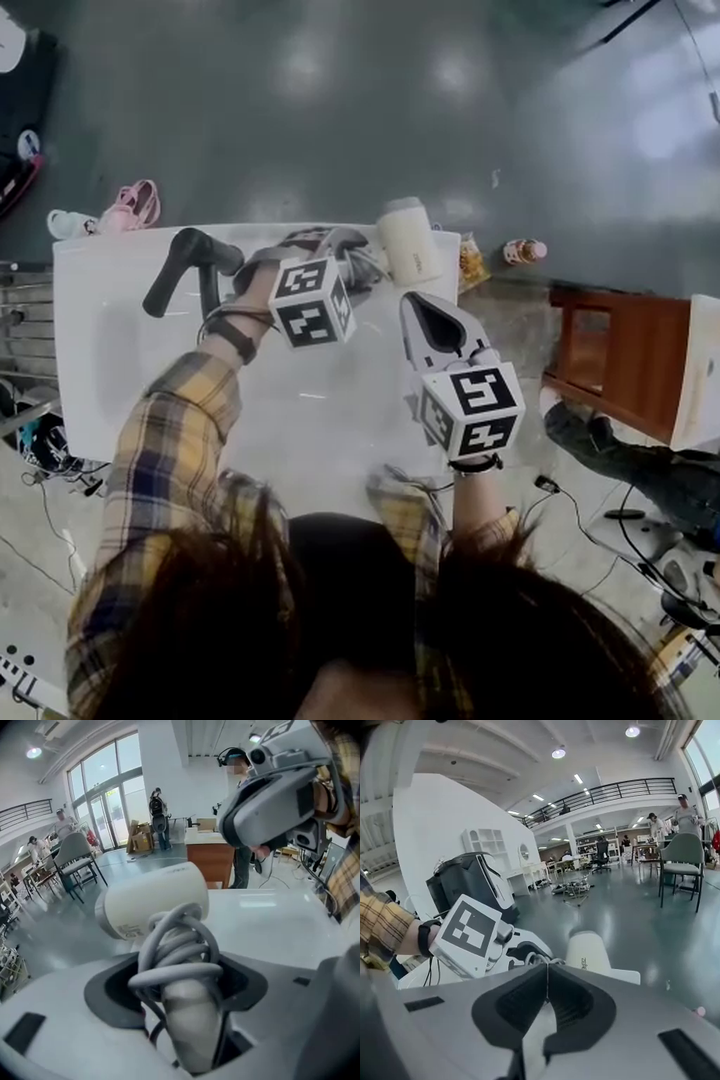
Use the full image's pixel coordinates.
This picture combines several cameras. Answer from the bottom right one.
<question>how far away is the point at (x=584, y=871) from the camera in this shot</question>
<answer>4.41 meters from the camera.</answer>
<question>Kindly provide the distance between the point at (x=471, y=835) and the point at (x=584, y=871).</question>
<answer>~3.93 meters</answer>
<question>Let me know the depth of the point at (x=636, y=894).</question>
<answer>Close to 1.46 meters.</answer>
<question>Which one's nearer, the point at (x=538, y=913) or the point at (x=588, y=871)?</question>
<answer>The point at (x=538, y=913), I think.</answer>
